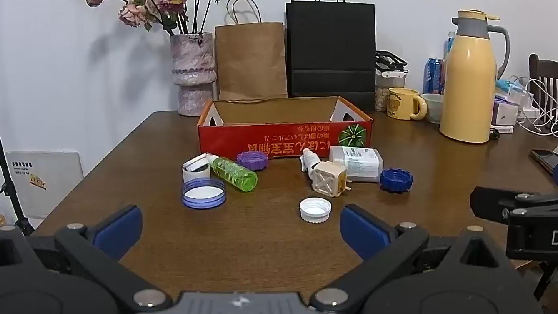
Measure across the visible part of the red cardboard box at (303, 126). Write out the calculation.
Real size ~ 32.4 cm
Edges: (198, 130), (371, 125)
Size in the image = sqrt((371 - 198)**2 + (130 - 125)**2) = 173 px
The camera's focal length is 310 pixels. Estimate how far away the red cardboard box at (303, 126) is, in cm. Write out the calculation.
Depth = focal length * real size / size in the image = 310 * 32.4 / 173 = 58.1 cm
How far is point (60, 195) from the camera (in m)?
1.128
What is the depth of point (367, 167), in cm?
45.3
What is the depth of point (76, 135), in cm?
105.8
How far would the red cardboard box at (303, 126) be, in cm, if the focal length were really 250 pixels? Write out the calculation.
Depth = focal length * real size / size in the image = 250 * 32.4 / 173 = 46.8 cm
